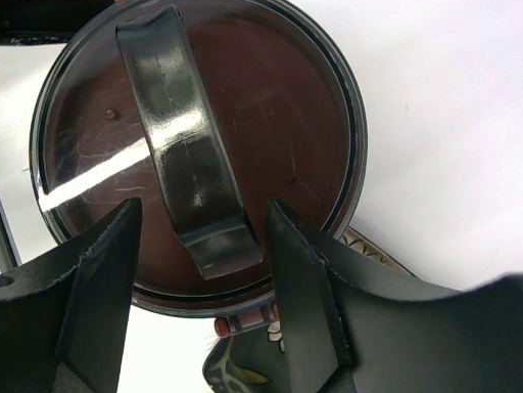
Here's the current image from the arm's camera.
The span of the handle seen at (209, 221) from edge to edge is 2 centimeters.
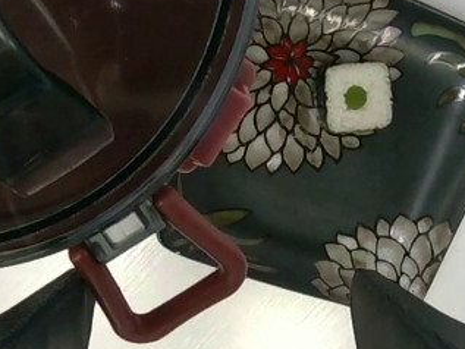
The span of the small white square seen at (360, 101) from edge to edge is 4 centimeters.
